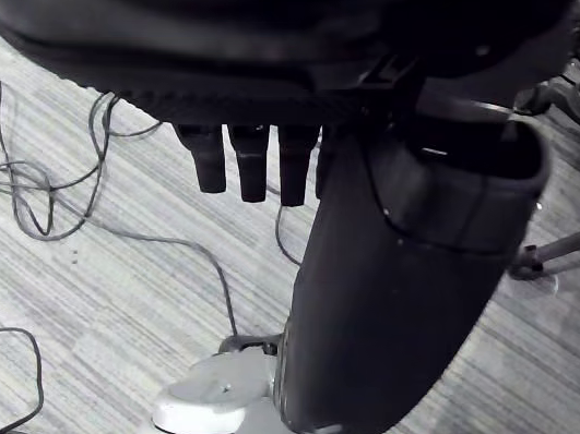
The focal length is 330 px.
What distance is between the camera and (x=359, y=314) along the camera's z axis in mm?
69

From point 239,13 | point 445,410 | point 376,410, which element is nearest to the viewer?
point 239,13

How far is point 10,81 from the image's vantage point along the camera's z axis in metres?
0.687

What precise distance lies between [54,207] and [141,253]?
18.8 cm

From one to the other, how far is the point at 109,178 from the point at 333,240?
0.654 meters

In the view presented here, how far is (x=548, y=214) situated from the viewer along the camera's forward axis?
2.010 feet

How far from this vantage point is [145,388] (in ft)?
1.735

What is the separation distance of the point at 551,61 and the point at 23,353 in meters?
0.735

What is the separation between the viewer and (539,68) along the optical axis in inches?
2.05

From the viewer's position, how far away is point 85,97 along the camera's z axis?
2.229 ft

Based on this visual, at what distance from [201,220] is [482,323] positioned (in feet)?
1.702

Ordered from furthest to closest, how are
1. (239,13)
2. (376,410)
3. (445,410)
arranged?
1. (445,410)
2. (376,410)
3. (239,13)

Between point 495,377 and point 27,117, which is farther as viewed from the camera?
point 27,117

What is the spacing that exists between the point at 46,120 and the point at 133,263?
1.123ft

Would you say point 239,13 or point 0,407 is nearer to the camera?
point 239,13

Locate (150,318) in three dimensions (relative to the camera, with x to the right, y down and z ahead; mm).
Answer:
(-231, 170, 555)

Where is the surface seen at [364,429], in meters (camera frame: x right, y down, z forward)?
(0.019, 0.055, 0.084)

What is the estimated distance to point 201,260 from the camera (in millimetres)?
581

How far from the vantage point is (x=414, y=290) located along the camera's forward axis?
59mm

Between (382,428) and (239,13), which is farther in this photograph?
(382,428)

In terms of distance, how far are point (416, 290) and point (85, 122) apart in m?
0.760

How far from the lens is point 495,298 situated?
560mm

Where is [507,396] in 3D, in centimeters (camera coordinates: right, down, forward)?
(35.0, 29.0, 51.2)
